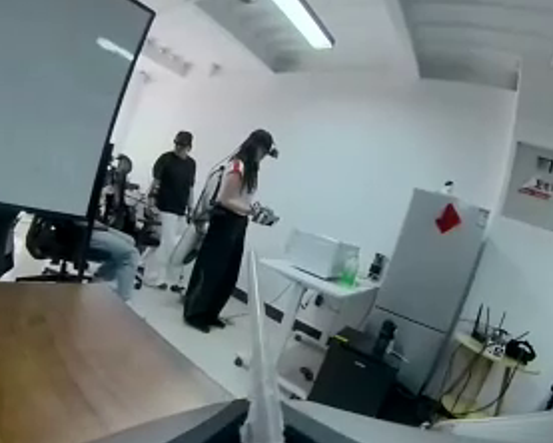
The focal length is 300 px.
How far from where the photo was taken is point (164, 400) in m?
0.411

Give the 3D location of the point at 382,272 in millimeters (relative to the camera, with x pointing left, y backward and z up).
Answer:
(-963, -2640, -453)

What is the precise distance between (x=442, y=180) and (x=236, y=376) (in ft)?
7.536

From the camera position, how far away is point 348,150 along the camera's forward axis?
2.990m

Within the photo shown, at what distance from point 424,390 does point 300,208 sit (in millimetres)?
2047

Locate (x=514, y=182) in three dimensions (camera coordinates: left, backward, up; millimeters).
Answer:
(-1837, -2021, 327)

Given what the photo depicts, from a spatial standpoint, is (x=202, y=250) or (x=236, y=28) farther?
(x=236, y=28)

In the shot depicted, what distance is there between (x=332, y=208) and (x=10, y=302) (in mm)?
2742

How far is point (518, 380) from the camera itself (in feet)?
5.705

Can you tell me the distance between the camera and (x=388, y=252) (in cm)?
263.2

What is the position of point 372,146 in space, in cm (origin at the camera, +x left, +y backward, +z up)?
(-93.3, -286.5, 73.6)

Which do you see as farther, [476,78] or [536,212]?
[476,78]

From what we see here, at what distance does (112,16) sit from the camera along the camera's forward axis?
936 mm

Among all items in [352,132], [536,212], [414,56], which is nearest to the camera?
[536,212]

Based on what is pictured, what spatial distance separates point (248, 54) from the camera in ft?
11.028

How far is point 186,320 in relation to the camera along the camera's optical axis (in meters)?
2.370

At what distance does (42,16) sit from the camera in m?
0.753

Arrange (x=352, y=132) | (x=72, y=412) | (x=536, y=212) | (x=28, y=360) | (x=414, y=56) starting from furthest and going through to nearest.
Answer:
(x=352, y=132) → (x=414, y=56) → (x=536, y=212) → (x=28, y=360) → (x=72, y=412)

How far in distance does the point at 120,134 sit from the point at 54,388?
5.640 metres

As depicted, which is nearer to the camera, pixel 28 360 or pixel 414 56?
pixel 28 360

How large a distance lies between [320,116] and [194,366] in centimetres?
312.8

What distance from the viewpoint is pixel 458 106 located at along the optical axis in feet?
8.214

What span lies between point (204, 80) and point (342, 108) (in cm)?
240.5
